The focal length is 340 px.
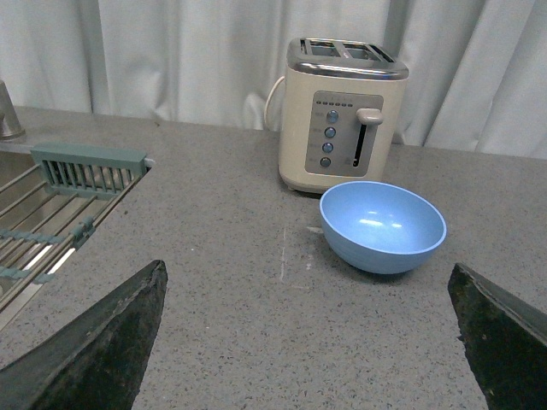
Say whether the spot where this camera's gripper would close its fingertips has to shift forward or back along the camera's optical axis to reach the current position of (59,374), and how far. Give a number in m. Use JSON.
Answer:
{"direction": "back", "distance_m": 0.043}

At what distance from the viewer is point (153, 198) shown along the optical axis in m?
0.481

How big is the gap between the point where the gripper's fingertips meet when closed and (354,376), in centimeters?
21.4

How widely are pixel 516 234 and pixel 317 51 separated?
1.254 ft

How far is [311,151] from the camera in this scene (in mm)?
451

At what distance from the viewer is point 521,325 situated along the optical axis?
73 millimetres

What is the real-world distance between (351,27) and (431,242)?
1.385ft

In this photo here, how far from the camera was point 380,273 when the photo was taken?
1.146 feet

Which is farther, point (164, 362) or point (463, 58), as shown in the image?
point (463, 58)

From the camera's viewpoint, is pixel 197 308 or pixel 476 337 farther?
pixel 197 308

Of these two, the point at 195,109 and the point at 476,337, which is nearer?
the point at 476,337

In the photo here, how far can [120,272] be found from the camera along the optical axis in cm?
35.8

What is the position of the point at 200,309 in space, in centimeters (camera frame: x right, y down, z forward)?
(-6.9, 9.4, 32.1)

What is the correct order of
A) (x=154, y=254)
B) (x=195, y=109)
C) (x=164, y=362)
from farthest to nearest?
(x=195, y=109) > (x=154, y=254) > (x=164, y=362)

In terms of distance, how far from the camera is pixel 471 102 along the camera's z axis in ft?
2.053

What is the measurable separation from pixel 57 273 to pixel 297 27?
54.3 cm

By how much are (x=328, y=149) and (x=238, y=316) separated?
0.243 metres

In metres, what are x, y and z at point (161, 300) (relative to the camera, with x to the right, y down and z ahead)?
(-0.031, 0.026, 0.096)

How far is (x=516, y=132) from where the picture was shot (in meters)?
0.660

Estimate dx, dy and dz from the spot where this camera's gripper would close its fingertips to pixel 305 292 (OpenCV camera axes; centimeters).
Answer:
(2.3, 6.5, 24.5)

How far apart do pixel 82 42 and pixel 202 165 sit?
1.293ft

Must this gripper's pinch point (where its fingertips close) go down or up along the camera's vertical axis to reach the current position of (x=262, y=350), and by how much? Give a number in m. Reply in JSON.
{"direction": "down", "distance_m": 0.101}

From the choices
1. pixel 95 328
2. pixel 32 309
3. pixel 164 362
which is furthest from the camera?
pixel 32 309

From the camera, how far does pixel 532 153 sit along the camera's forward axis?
26.75 inches

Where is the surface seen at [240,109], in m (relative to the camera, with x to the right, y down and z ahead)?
(-0.069, -0.211, 0.718)

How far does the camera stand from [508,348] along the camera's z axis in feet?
0.250
